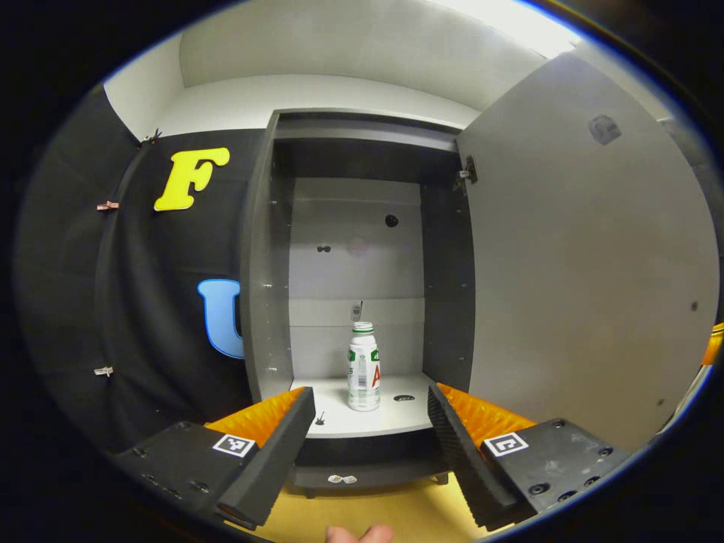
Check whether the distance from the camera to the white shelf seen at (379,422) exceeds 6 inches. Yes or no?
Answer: yes
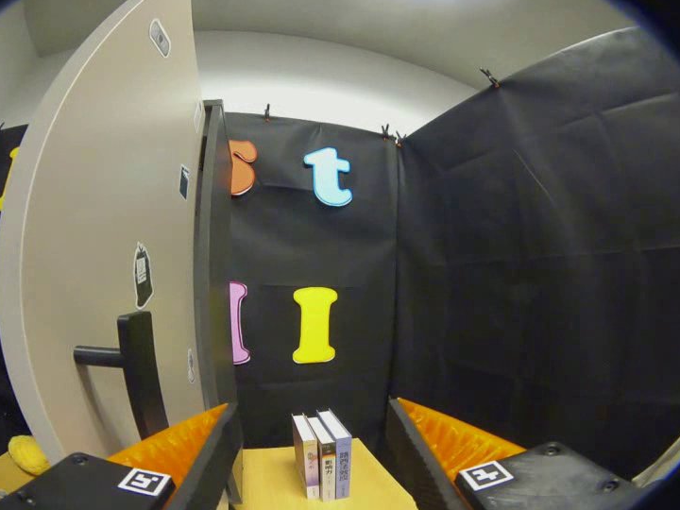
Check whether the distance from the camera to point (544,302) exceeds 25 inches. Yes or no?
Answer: no
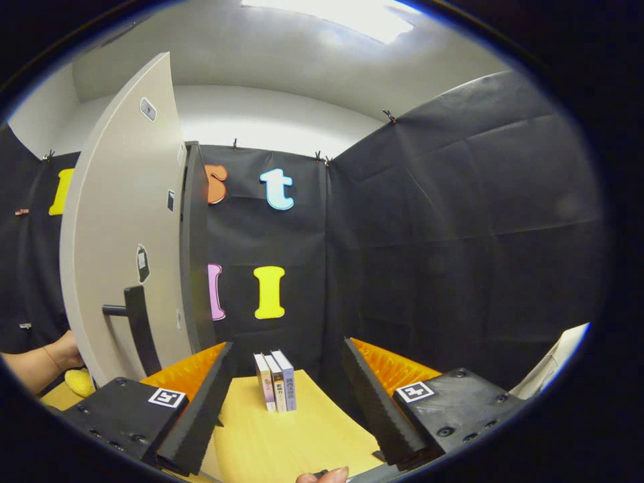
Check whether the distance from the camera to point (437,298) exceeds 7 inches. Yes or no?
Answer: yes
